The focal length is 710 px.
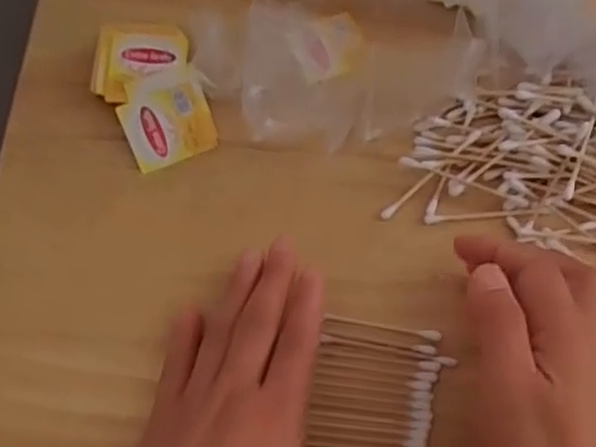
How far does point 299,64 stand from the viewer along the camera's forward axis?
0.409 m

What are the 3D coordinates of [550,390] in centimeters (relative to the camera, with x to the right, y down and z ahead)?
(9.5, 6.3, 25.7)

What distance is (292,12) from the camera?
1.373ft

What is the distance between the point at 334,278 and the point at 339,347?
0.128 feet

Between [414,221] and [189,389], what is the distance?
0.147m

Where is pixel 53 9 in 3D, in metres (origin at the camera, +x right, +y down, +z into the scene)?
(-0.138, -0.120, 0.420)

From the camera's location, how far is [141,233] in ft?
1.201

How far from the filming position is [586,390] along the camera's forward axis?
259mm

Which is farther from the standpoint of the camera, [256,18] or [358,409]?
[256,18]

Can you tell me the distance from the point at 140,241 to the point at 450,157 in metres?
0.168

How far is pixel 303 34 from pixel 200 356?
20.1 cm

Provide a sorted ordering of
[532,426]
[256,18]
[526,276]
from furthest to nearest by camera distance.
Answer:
1. [256,18]
2. [526,276]
3. [532,426]

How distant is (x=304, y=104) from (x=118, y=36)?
4.37 inches

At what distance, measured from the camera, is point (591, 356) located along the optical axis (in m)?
0.269

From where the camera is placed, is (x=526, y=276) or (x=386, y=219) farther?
(x=386, y=219)

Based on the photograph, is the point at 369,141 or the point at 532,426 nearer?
the point at 532,426

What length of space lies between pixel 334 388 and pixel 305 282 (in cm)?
5.2

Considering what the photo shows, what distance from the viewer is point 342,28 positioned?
423mm

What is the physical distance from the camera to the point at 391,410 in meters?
0.327

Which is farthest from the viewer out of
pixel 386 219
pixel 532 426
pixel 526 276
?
pixel 386 219

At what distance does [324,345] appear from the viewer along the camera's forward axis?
0.334 meters

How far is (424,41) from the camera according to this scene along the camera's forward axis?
16.43 inches

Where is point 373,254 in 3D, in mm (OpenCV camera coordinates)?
(40, 17, 365)
